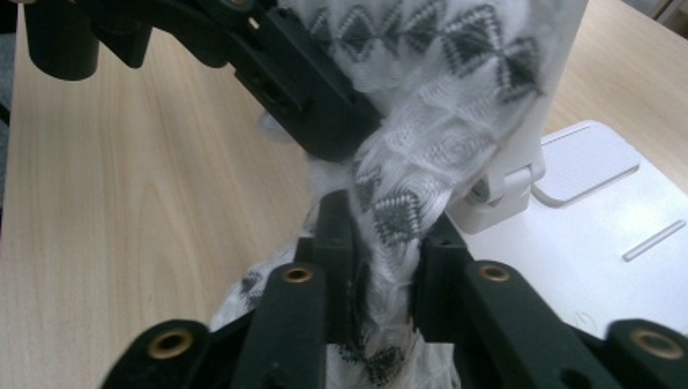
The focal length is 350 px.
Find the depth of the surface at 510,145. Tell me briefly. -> 15.3 cm.
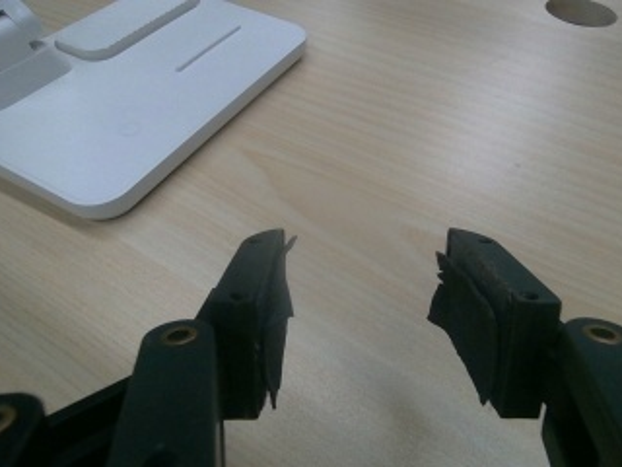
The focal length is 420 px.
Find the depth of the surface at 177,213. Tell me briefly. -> 18.0 cm.
